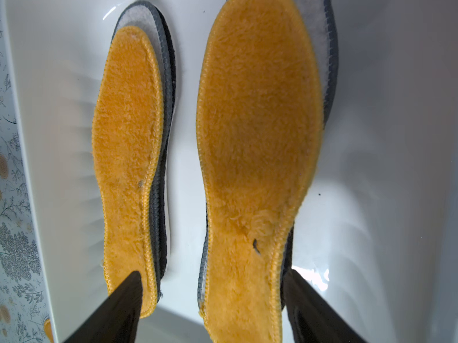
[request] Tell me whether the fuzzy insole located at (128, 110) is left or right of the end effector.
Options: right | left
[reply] left
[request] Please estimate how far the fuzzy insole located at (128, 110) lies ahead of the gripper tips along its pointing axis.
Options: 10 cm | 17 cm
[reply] 10 cm
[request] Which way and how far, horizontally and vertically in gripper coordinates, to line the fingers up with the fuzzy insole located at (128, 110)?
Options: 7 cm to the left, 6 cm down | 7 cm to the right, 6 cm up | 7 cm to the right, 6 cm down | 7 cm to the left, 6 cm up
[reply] 7 cm to the left, 6 cm up
